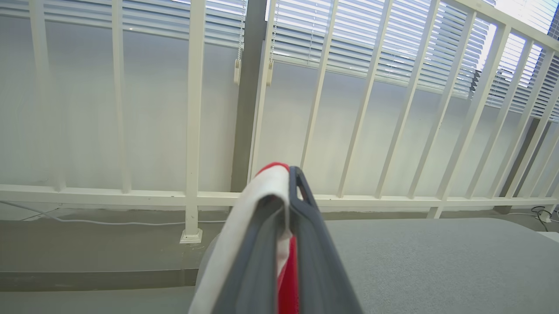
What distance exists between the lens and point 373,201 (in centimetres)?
88.8

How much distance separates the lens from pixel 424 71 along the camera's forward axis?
81.1 cm

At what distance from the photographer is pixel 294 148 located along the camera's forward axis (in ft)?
3.371

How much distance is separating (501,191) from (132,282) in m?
1.699

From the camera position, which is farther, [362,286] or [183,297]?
[183,297]

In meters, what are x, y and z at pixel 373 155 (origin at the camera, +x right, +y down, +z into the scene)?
(0.491, -0.010, 1.092)

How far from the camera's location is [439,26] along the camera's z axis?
0.759 meters

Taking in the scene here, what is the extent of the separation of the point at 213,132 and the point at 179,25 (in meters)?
0.429

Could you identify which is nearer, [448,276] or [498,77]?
[448,276]

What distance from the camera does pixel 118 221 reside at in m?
0.820

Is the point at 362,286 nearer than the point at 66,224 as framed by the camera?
Yes

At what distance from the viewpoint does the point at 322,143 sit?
1.046 metres

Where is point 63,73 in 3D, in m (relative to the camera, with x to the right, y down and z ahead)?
(-0.773, -0.305, 0.737)

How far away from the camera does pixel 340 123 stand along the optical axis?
3.382 ft

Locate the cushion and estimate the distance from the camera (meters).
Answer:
(436, 257), 0.430 meters

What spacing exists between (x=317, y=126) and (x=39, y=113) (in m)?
1.090

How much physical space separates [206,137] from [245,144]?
7.13 inches

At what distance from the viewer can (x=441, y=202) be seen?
962 mm
